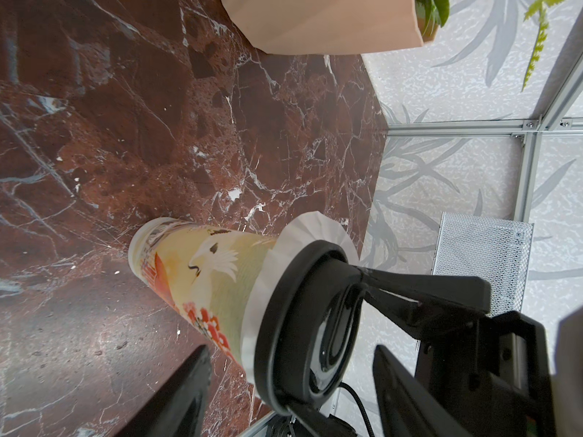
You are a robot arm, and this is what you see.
**From this vantage point, how far off is pixel (177,134)?**
It's 234 mm away.

**From this vantage point, how far off is pixel (554,263)?**
It's 606 mm away.

**From this vantage point, how far off is pixel (319,42)?**
It's 235 mm away.

**From this vantage point, how far off is the black lid located at (284,321)?**
It's 114 mm away.

**From this vantage point, how far off is pixel (198,122)?**
It's 249 mm away.

